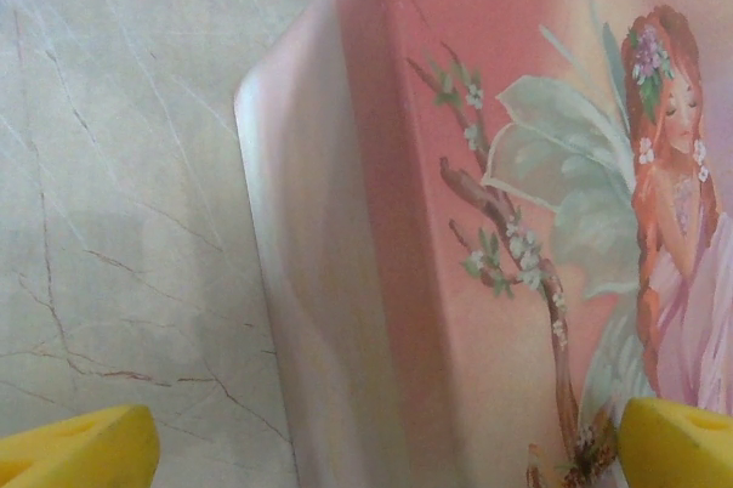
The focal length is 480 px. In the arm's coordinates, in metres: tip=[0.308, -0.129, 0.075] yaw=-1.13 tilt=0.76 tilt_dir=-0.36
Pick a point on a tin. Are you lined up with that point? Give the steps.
Tin: at (486, 137)
Spot straight below the gripper: (385, 428)
Offset right in the image ≈ 0.004 m
Offset up in the image ≈ 0.052 m
Image right, in the arm's axes = (cos(yaw), sin(yaw)) = (cos(-1.13), sin(-1.13)) = (0.427, -0.904)
Image up, in the arm's axes = (-sin(yaw), cos(yaw)) = (0.904, 0.427)
Move = offset right · image right + offset up · image up = 0.004 · (0.427, -0.904) + 0.052 · (0.904, 0.427) = (0.049, 0.019) m
Goal = tip + move = (0.308, -0.129) + (0.049, 0.019) = (0.357, -0.110) m
Distance to move = √(0.049² + 0.019²) = 0.053 m
Lined up (within 0.02 m)? 0.053 ≥ 0.02, so no
